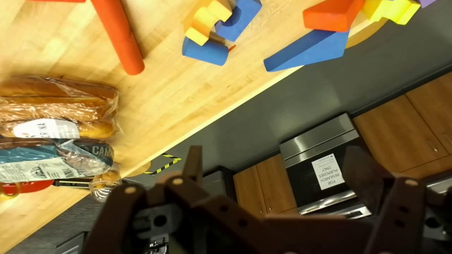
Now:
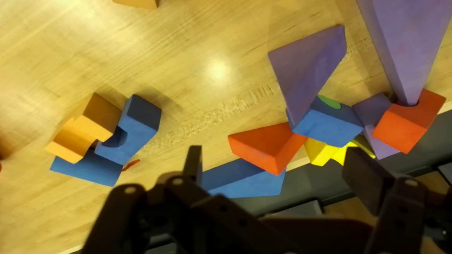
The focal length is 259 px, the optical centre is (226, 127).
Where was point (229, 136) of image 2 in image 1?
[304, 10]
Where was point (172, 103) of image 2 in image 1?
out of view
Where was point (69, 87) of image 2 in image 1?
out of view
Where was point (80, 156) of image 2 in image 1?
[206, 37]
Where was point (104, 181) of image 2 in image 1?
[218, 61]
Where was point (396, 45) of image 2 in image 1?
out of view
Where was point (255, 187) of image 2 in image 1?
[324, 51]
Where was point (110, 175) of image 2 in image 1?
[222, 54]
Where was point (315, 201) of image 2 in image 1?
[344, 114]
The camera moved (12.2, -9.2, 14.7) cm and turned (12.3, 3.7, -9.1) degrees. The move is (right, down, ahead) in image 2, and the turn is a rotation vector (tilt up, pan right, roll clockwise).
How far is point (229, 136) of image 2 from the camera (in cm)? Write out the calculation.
In image 1: (304, 10)
Lens distortion: small
Corrected for the turn = (304, 10) rotated by (-12.3, -3.7, 9.1) degrees = (294, 84)
Disparity in x = 294 - 229 = 65 px
Pixels from centre = 294 - 226 = 68 px
Depth = (focal length * move right - pixels from centre * move ahead) / disparity = (259 * 12.2 - 68 * 14.7) / 65 = (3159.8 - 999.6) / 65 = 2160.2 / 65 = 33.2 cm
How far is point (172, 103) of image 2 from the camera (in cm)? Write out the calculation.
In image 1: out of view, so can't triangulate
Depth: about 29.8 cm
